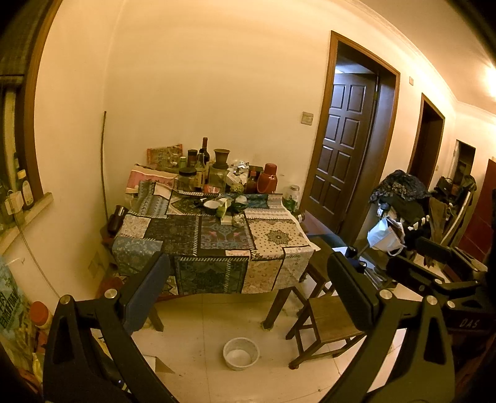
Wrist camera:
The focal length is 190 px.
At full length, the red flask at [268, 183] measures close to 16 centimetres.
Depth comparison of the crumpled wad at [238, 219] and the red flask at [268, 183]: the farther is the red flask.
In the comparison between the patchwork cloth at [217, 248] and the small white basket at [241, 353], the closer to the camera is the patchwork cloth.
The width of the red flask at [268, 183] is 10 centimetres.
In camera coordinates, the clothes rack at [402, 210] has a depth of 125 centimetres.
From the red flask at [268, 183] to the patchwork cloth at [217, 248] it is 46 centimetres.
The 3D distance between the green wrapper at [223, 208] and the small white basket at [241, 353] comes to 81 centimetres.
